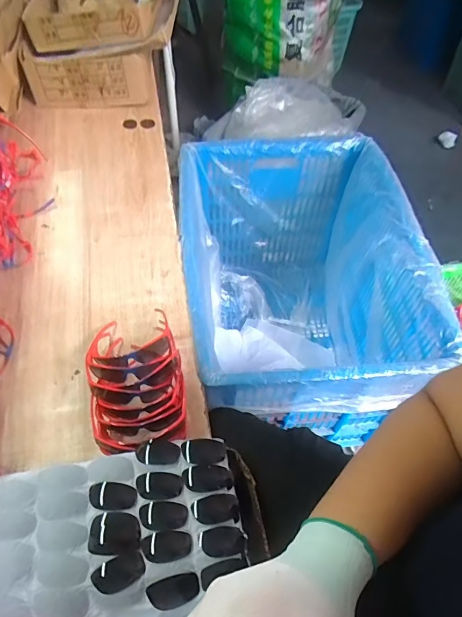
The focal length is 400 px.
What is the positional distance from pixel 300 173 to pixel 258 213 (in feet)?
0.47

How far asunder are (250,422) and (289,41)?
2.04 metres

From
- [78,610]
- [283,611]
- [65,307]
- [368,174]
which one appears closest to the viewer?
[283,611]

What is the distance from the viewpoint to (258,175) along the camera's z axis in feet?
3.76

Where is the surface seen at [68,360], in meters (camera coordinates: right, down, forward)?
(-0.277, 0.098, 0.672)

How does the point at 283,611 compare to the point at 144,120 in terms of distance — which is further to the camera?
the point at 144,120

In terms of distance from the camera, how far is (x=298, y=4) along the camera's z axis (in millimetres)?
2027

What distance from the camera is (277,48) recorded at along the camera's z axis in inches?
84.98

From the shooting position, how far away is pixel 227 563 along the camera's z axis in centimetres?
38.4

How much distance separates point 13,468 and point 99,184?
2.119ft

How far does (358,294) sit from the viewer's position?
106.8 centimetres

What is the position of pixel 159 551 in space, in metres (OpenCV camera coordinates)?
(-0.084, 0.286, 0.410)

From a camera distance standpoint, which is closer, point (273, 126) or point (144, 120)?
point (144, 120)

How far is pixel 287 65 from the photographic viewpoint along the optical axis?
2.25 metres

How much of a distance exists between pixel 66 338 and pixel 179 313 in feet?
0.67

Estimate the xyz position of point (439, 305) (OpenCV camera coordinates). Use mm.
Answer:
(384, 6, 751)

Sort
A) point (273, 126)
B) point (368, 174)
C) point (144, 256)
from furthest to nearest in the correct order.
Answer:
point (273, 126), point (368, 174), point (144, 256)

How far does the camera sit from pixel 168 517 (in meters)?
0.44

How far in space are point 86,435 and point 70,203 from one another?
541mm

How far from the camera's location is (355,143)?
1.11 m

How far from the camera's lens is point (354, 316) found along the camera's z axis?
1.09 meters

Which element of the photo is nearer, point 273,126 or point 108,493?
point 108,493

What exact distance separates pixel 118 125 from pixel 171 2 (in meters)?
0.35
